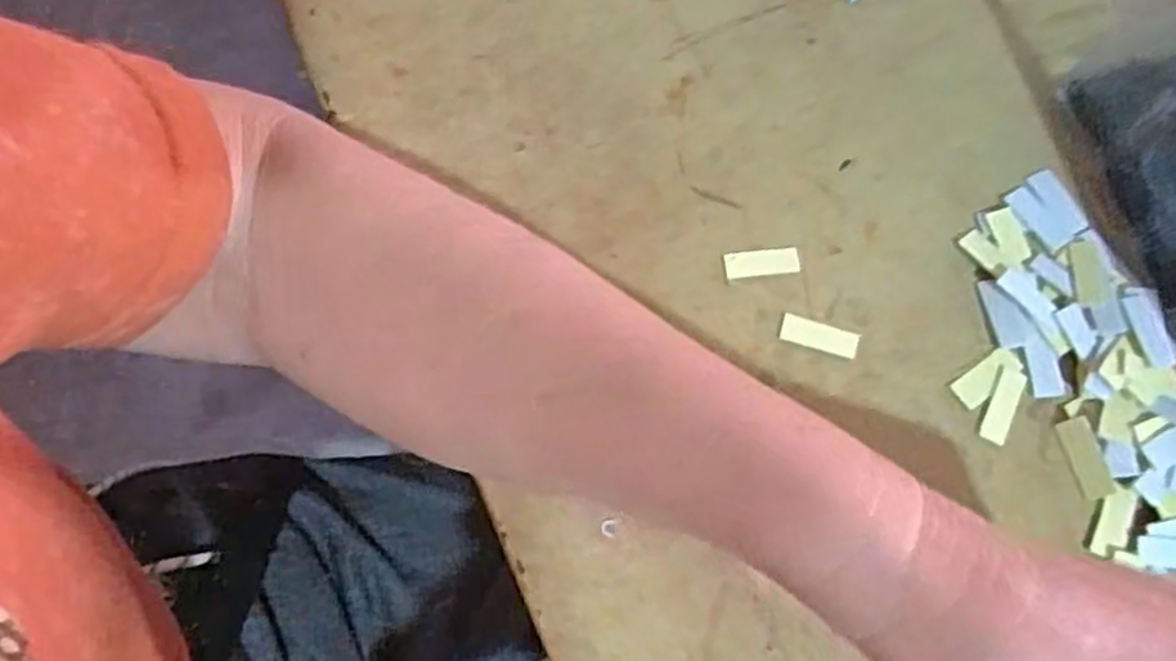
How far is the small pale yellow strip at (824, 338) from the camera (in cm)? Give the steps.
Edges: (780, 324), (857, 348)
Real size ≈ 2.9 cm
Size in pixels = √((857 - 780)² + (348 - 324)²) = 81 px
Focal length ≈ 870 px
Distance = focal length × real size / size in pixels = 870 × 2.9 / 81 = 31.1 cm
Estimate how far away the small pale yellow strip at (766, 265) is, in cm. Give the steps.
Edges: (724, 267), (799, 258)
Real size ≈ 2.8 cm
Size in pixels = √((799 - 724)² + (267 - 258)²) = 76 px
Distance = focal length × real size / size in pixels = 870 × 2.8 / 76 = 32.1 cm
